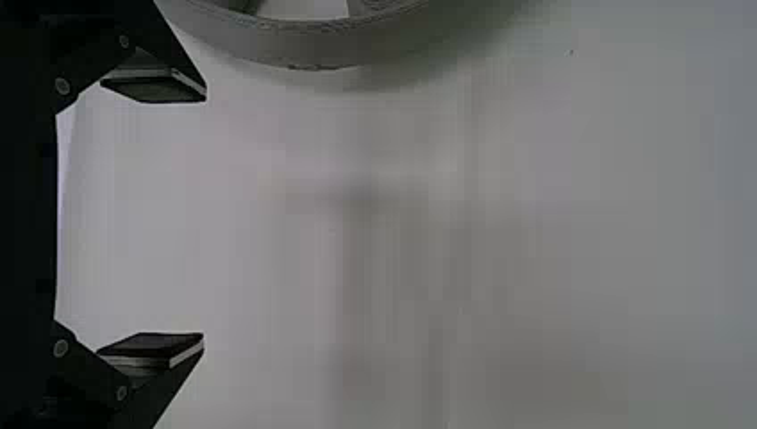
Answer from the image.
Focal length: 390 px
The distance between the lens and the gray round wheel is 210 mm.
